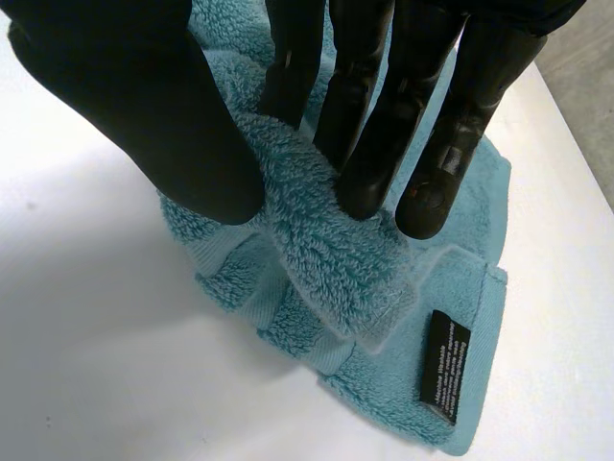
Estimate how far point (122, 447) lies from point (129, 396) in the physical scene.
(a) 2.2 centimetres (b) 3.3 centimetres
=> (a) 2.2 centimetres
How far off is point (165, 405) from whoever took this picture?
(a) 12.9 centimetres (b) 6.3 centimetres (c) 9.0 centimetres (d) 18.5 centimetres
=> (d) 18.5 centimetres
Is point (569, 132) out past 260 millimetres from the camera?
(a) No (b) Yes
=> (b) Yes
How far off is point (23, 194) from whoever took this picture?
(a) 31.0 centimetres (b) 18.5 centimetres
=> (b) 18.5 centimetres
